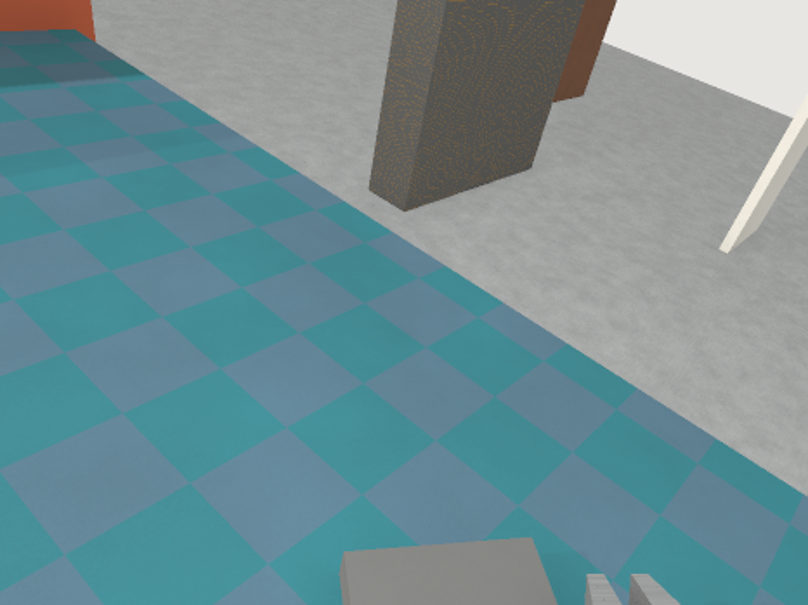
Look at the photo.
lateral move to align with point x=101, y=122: left: 19.7 centimetres
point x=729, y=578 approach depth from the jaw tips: 3.1 centimetres
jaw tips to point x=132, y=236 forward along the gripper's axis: 11.3 centimetres
